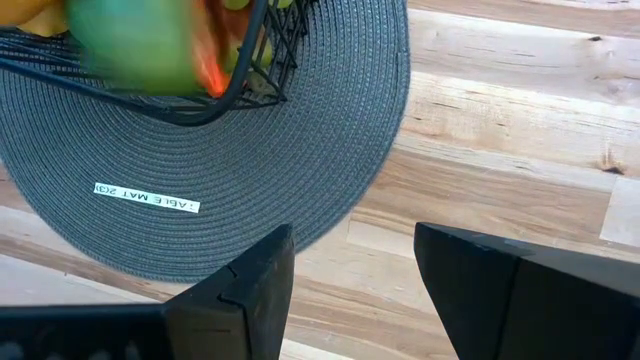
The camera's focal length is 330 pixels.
> Vertical offset of the green fruit at (132,33) w.r.t. gripper axis, gripper frame.
A: down: 72 millimeters
B: up: 72 millimeters
B
> Which direction and how far sideways to align the fingertips with the green fruit at (132,33)?
A: left: 138 millimeters
B: right: 138 millimeters
A
> How much farther forward along the approach axis is the green fruit at (132,33) than the fingertips?
A: 33 millimeters
B: 67 millimeters
C: 278 millimeters
D: 136 millimeters
D
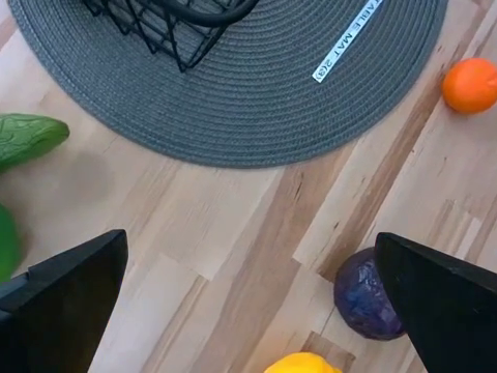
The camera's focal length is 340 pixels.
> Vertical offset of the small white label at (323,72) w.r.t. gripper axis, gripper frame.
A: down: 52 millimeters
B: up: 52 millimeters
B
> Which direction and how far sideways to align the fingertips with the small white label at (323,72)?
A: left: 67 millimeters
B: right: 67 millimeters
B
> How much farther forward along the approach axis is the small white label at (323,72) than the fingertips?
A: 396 millimeters
B: 192 millimeters
B
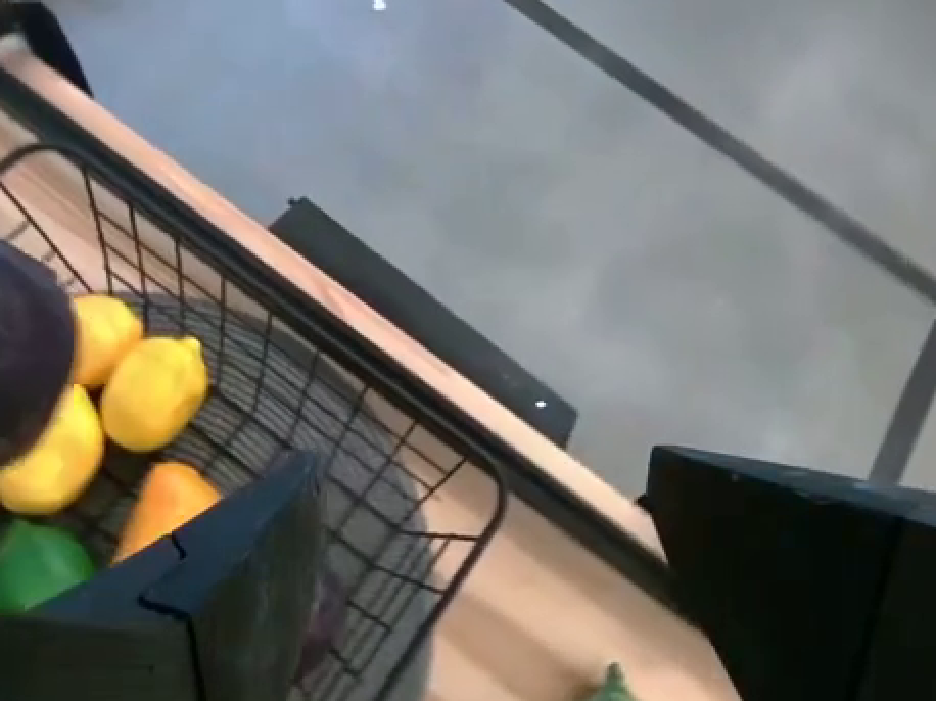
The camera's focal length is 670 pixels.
> Which direction and how far sideways to align the fingertips with the yellow toy lemon at (156,389)?
A: right: 161 millimeters
B: left: 161 millimeters
B
> How much farther forward along the approach axis is the yellow toy lemon at (156,389) than the fingertips?
A: 152 millimeters
B: 236 millimeters
B
